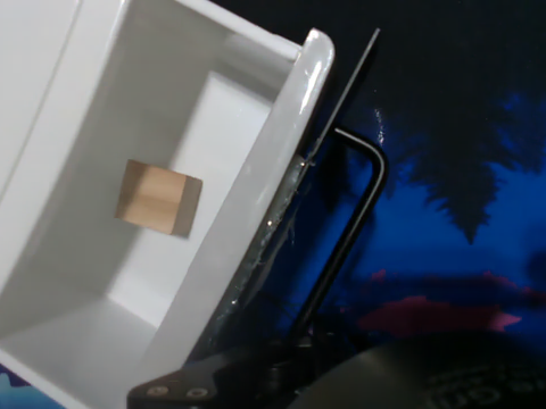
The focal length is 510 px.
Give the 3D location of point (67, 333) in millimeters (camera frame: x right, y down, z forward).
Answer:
(-97, 61, 239)

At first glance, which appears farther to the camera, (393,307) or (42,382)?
(393,307)

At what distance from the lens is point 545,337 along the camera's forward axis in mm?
338

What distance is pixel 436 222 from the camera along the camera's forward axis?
347 millimetres

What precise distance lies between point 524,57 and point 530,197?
89 millimetres

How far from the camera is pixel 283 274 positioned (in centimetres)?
36.6

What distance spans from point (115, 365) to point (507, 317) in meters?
0.25

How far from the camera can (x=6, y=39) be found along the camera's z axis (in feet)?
0.59

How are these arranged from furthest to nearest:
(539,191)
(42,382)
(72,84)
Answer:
1. (539,191)
2. (42,382)
3. (72,84)

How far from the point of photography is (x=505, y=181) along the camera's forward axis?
0.34 m

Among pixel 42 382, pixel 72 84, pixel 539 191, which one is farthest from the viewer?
pixel 539 191

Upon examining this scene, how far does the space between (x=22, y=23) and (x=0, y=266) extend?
3.48 inches

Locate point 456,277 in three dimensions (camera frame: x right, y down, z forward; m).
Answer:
(0.121, 0.048, 0.346)

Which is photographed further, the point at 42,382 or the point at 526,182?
the point at 526,182

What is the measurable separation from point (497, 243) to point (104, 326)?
0.814ft

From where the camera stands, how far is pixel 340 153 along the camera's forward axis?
1.172 ft

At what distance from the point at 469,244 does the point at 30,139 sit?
0.27 m

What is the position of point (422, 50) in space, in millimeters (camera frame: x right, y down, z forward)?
(99, -102, 348)

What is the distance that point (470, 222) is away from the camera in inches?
13.53

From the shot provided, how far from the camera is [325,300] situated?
36.1 cm

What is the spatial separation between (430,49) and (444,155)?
70 mm

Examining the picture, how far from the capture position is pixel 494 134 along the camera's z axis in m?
0.34
